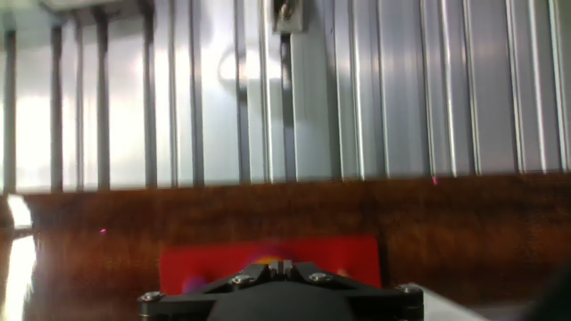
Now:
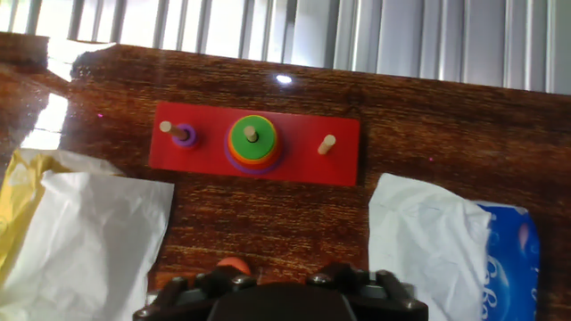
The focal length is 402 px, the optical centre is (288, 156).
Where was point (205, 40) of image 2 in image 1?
[201, 168]
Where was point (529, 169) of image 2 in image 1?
[556, 255]
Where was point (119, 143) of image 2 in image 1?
[129, 296]
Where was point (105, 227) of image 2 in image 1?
out of view
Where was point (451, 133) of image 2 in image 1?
[474, 230]
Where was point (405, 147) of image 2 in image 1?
[428, 252]
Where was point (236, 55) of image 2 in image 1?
[237, 180]
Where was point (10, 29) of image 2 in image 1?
out of view
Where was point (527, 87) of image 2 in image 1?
[544, 170]
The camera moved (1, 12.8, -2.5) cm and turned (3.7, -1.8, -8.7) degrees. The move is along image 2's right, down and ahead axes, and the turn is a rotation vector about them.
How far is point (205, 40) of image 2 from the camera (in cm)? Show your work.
Same point in image 1: (201, 168)
Lens distortion: small
With the camera's turn undone = (201, 168) rotated by (-3.7, 1.8, 8.7) degrees = (211, 181)
Disparity in y = 181 - 40 = 141 px
Pixels from centre = 181 - 156 = 25 px
Depth = (focal length * move down - pixels from centre * move ahead) / disparity = (402 * 12.8 - 25 * (-2.5)) / 141 = (5145.6 - (-62.5)) / 141 = 5208.1 / 141 = 36.9 cm
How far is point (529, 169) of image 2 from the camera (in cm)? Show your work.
Same point in image 1: (556, 255)
Lens distortion: small
With the camera's turn undone = (556, 255) rotated by (-3.7, 1.8, 8.7) degrees = (560, 328)
Disparity in y = 328 - 169 = 159 px
Pixels from centre = 328 - 156 = 172 px
Depth = (focal length * move down - pixels from centre * move ahead) / disparity = (402 * 12.8 - 172 * (-2.5)) / 159 = (5145.6 - (-430)) / 159 = 5575.6 / 159 = 35.1 cm
